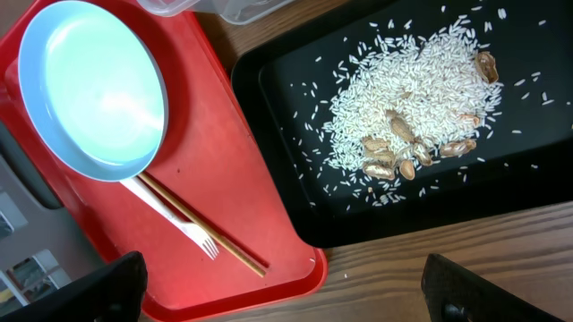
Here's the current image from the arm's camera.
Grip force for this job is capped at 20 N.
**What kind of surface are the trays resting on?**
A brown wood-grain surface.

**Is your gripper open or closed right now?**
My gripper is open, with its two dark fingers wide apart.

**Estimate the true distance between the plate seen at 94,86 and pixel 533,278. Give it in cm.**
48.2

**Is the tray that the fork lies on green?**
No, it's red.

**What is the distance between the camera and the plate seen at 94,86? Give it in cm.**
31.7

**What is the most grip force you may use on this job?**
I may use at most 20 N of grip force.

